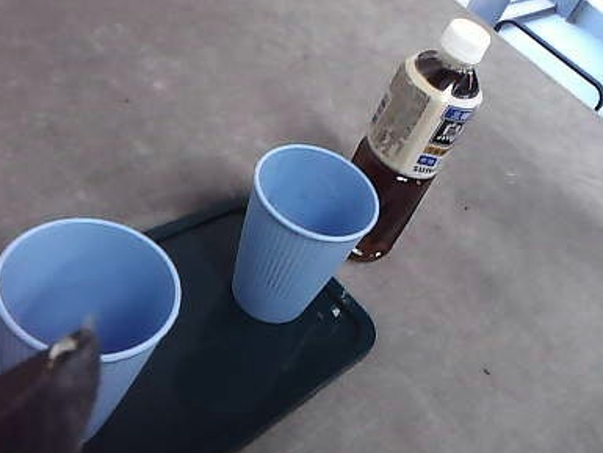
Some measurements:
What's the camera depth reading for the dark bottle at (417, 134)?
50.3 cm, roughly.
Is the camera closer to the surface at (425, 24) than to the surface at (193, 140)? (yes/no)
No.
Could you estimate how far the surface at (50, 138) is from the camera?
Approximately 56.2 cm.
